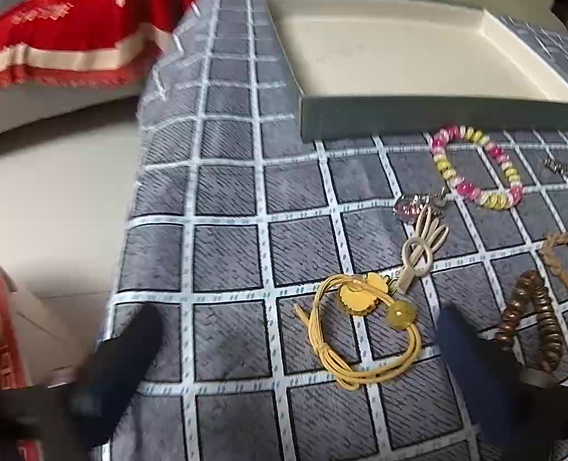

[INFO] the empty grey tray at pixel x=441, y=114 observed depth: 20.5 centimetres
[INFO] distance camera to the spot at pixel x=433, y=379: 13.4 centimetres
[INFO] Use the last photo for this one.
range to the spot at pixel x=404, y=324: 14.3 centimetres
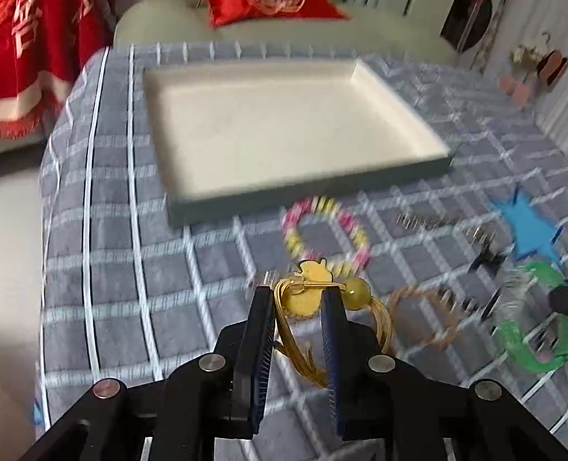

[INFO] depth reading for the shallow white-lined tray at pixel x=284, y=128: 34.6 centimetres
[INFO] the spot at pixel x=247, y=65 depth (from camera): 37.9 centimetres
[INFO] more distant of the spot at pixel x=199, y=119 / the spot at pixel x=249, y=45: the spot at pixel x=249, y=45
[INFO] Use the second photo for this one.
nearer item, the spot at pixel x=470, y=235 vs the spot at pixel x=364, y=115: the spot at pixel x=470, y=235
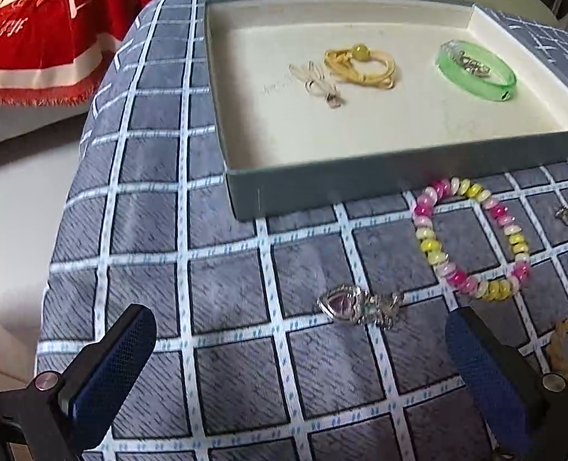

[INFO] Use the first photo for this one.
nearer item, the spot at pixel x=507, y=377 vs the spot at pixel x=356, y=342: the spot at pixel x=507, y=377
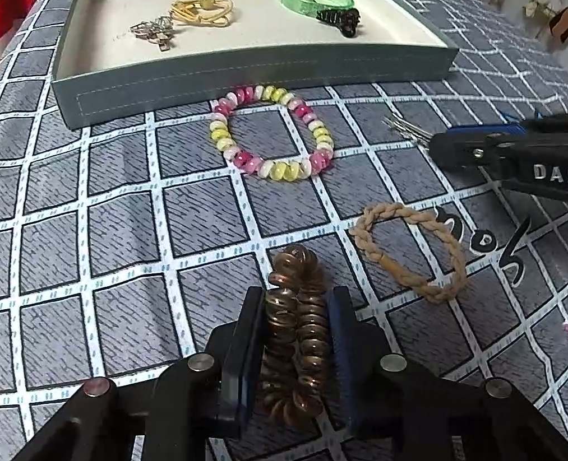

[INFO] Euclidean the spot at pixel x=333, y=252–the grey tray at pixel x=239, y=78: 11.3 centimetres
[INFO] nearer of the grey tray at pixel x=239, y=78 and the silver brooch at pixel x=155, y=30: the grey tray
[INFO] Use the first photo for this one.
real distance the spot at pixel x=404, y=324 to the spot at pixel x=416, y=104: 13.5 centimetres
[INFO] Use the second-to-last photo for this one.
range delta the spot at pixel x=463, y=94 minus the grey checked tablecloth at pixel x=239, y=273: 7.0 centimetres
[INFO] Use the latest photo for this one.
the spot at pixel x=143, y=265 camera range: 13.5 centimetres
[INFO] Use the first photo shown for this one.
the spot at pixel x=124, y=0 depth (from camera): 60.3 centimetres
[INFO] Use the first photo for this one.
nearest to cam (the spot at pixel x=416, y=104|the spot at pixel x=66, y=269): the spot at pixel x=416, y=104
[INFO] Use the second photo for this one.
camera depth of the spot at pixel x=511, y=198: 35.9 centimetres
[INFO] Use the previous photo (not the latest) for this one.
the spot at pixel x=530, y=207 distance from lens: 17.0 centimetres
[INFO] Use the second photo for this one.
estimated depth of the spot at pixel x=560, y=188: 40.1 centimetres
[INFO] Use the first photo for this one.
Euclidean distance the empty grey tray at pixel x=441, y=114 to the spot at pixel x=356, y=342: 15.8 centimetres
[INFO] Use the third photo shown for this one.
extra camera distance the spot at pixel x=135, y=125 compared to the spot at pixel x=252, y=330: 5.9 centimetres
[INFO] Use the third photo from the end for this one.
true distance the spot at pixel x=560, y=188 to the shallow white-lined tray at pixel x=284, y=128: 42.4 centimetres
